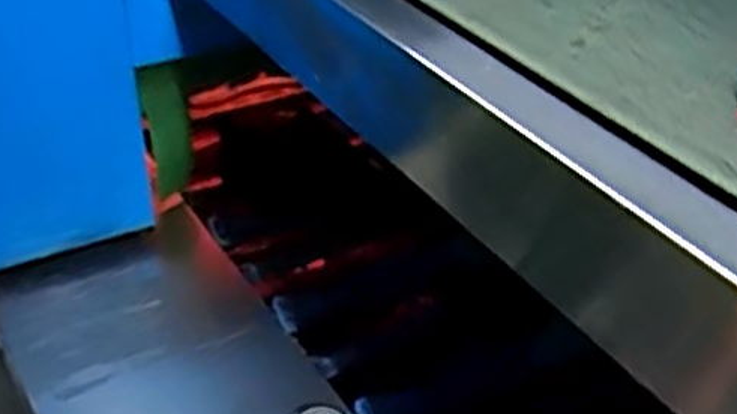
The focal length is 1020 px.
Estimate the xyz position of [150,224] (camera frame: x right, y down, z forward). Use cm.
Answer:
(-23.7, 1.8, 117.2)

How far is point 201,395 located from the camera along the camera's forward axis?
0.983m

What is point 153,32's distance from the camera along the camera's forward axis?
1.039 m

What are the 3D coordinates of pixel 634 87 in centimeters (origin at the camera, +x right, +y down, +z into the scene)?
(15.6, -7.0, 58.7)

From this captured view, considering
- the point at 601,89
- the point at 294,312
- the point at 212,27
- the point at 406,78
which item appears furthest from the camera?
the point at 294,312

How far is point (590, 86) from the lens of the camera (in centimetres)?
57.7

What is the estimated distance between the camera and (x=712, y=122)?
555 millimetres

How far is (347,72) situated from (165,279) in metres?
0.499

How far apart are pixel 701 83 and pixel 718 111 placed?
0.035 meters

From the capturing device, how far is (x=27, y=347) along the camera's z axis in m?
1.026

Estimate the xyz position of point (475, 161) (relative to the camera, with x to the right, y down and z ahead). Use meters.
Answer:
(0.069, -0.030, 0.662)

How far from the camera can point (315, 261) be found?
129.8 cm

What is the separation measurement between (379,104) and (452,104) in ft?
0.223

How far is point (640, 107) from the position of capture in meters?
0.564

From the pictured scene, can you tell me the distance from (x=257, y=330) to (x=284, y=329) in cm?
6.9

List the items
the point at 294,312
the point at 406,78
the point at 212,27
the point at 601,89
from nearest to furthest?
the point at 601,89
the point at 406,78
the point at 212,27
the point at 294,312

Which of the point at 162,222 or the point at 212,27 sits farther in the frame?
the point at 162,222

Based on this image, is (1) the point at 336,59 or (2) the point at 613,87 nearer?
(2) the point at 613,87

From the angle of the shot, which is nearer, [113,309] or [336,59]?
[336,59]

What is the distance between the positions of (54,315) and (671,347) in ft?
2.139

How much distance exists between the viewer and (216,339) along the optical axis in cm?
105.4

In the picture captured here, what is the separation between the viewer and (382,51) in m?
0.652

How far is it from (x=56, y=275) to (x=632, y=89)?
728 millimetres
